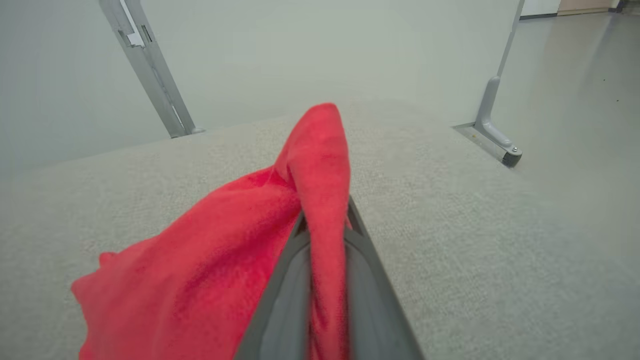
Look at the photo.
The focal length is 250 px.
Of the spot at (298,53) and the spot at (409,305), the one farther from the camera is the spot at (298,53).
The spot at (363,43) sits 65.5 cm from the camera.
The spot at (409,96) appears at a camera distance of 77.8 cm.
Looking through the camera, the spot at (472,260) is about 19.4 cm away.
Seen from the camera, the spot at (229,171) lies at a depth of 29.3 cm.
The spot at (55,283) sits 19.4 cm from the camera.
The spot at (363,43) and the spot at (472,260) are 62.9 cm apart.
